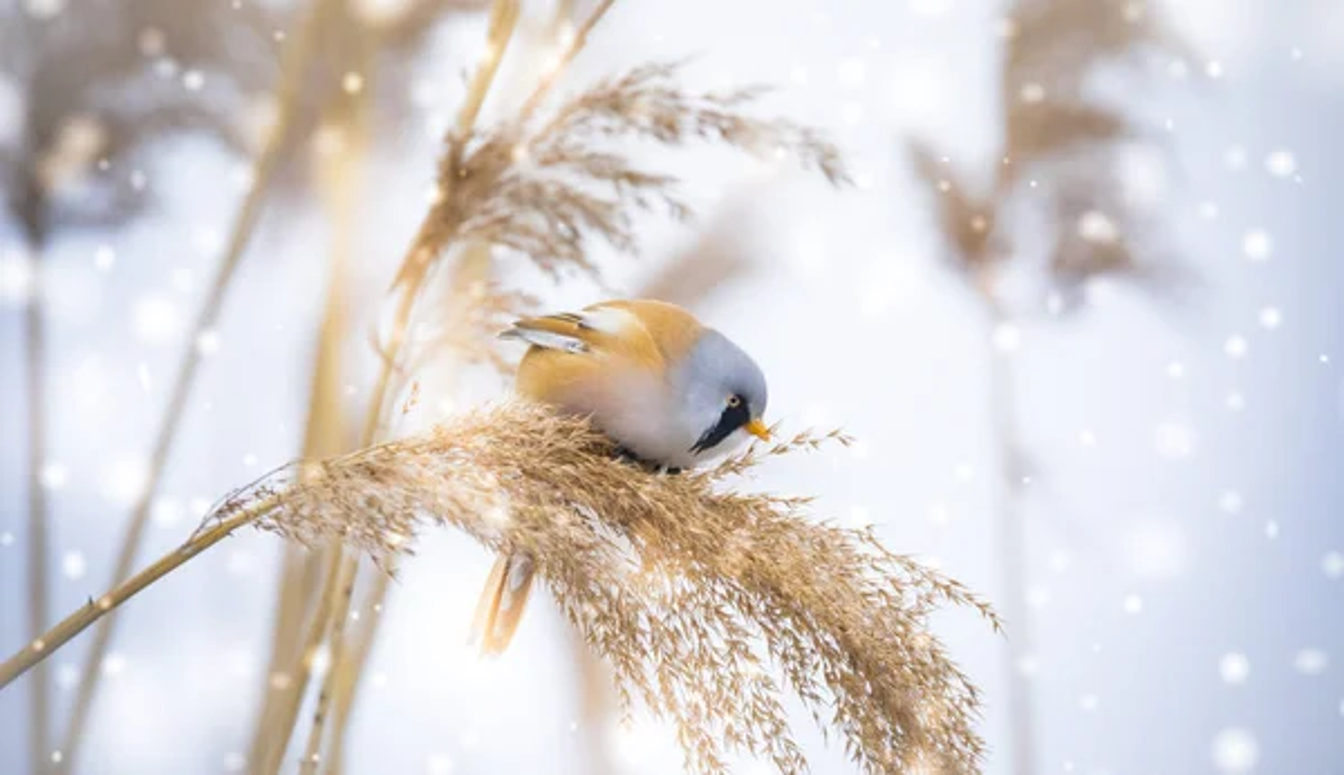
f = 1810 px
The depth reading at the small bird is 17.4 inches.
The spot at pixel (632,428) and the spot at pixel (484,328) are 4.4 inches apart.
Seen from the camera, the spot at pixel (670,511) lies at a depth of 15.9 inches.
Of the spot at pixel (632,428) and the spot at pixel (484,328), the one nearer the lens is the spot at pixel (632,428).
